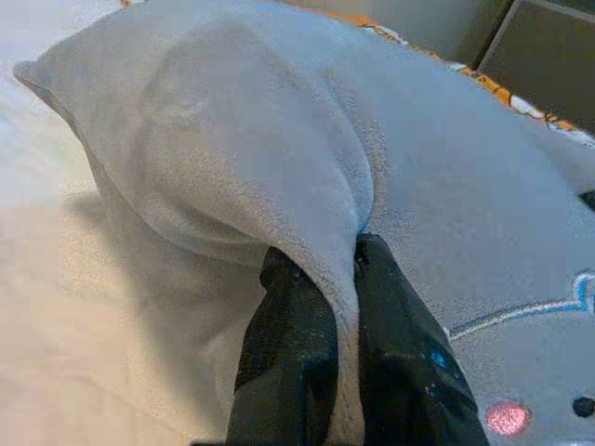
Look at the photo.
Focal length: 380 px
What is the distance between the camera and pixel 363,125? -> roughly 11.6 centimeters
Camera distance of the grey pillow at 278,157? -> roughly 8.5 centimeters
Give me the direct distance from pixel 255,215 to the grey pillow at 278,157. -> roughly 1.6 centimeters
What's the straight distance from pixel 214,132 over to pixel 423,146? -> roughly 6.5 centimeters
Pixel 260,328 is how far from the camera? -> roughly 6.5 centimeters
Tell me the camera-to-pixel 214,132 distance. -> roughly 9.3 centimeters
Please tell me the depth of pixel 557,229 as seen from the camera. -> roughly 11.3 centimeters
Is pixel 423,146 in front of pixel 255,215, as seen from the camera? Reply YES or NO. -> NO
